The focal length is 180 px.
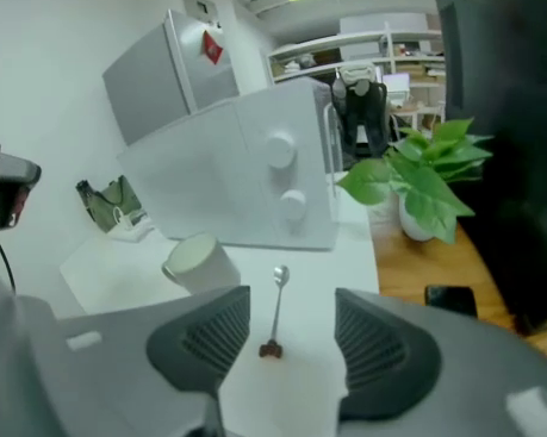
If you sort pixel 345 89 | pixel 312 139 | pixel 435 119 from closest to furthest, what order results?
pixel 312 139 → pixel 345 89 → pixel 435 119

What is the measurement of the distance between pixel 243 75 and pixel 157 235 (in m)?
2.196

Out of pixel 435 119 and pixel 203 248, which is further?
pixel 435 119

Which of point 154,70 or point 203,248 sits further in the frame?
point 154,70

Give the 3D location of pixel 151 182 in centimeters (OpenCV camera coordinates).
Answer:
(-25.9, -7.2, 34.2)

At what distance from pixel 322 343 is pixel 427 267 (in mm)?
211

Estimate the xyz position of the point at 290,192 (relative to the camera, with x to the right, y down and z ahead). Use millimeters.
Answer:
(22, -35, 236)

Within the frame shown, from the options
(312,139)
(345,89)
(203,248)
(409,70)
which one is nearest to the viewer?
(312,139)

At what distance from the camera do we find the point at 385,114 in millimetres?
1252

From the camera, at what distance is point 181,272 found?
22.7 cm

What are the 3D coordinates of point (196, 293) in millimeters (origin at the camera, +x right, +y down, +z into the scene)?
(-117, 114, 255)

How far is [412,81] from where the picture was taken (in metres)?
1.783

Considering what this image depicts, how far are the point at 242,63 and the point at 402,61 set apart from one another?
2.363 meters

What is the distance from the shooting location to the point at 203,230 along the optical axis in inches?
14.89

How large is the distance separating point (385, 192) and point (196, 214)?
0.337 meters

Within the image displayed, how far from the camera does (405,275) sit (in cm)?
23.9

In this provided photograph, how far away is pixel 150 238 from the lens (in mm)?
515

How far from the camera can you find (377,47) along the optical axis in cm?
249.2

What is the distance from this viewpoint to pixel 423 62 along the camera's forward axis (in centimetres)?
160.1

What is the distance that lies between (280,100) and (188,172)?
196 millimetres

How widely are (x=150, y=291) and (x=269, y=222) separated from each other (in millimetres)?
294

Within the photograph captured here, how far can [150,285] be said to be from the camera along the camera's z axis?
345 millimetres

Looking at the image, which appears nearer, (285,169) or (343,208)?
(285,169)
